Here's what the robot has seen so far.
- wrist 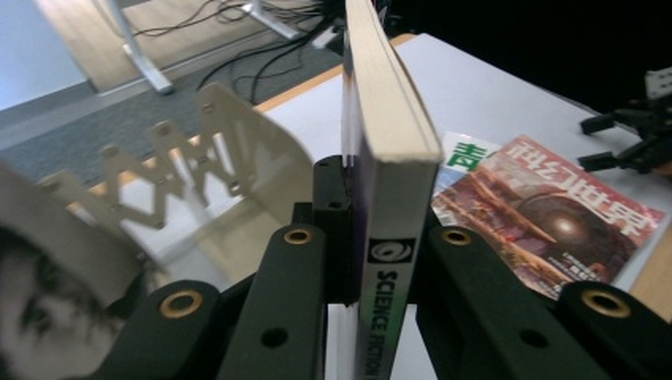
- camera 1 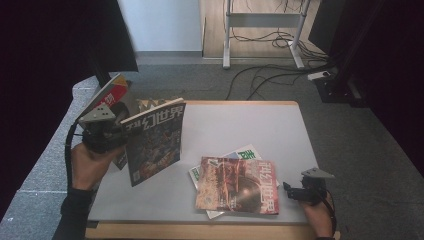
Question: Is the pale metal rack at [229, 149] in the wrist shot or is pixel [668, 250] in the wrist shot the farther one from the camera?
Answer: Pixel [668, 250] in the wrist shot is farther.

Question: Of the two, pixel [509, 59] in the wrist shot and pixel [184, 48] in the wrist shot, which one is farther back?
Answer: Pixel [184, 48] in the wrist shot, it's more distant.

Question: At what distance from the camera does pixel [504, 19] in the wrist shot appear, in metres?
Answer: It's roughly 1.38 m from the lens.

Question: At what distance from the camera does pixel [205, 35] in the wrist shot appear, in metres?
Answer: Looks like 1.98 m.

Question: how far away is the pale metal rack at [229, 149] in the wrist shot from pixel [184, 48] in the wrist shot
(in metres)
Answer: Approximately 1.85 m.

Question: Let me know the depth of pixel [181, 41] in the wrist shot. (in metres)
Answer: Approximately 1.94 m.

